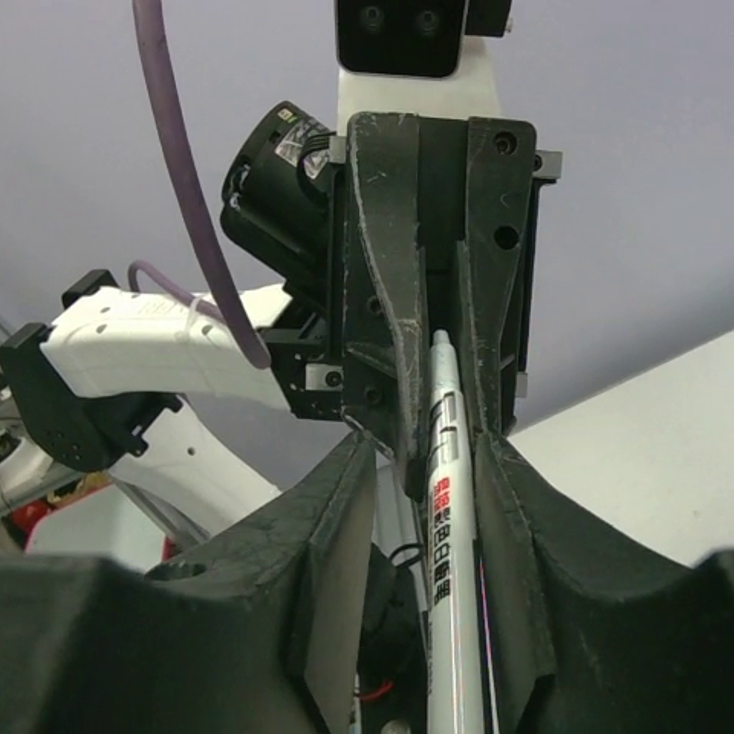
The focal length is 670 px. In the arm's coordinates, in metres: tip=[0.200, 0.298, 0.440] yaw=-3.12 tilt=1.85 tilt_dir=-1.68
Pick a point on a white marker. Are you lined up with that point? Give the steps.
White marker: pixel (453, 526)
Going straight down, the gripper lands at: (430, 458)
Error right in the image ≈ 0.005 m
Error up in the image ≈ -0.022 m
Image right, in the arm's axes = (cos(yaw), sin(yaw)) = (cos(-3.12), sin(-3.12)) = (-1.000, -0.022)
Image up, in the arm's axes = (-sin(yaw), cos(yaw)) = (0.022, -1.000)
Move = error right × image right + error up × image up = 0.005 × (-1.000, -0.022) + (-0.022) × (0.022, -1.000) = (-0.005, 0.022) m
Target = tip + move = (0.200, 0.298) + (-0.005, 0.022) = (0.195, 0.320) m
Distance to move = √((-0.005)² + 0.022²) = 0.023 m
Lined up (within 0.02 m)? 0.023 ≥ 0.02, so no
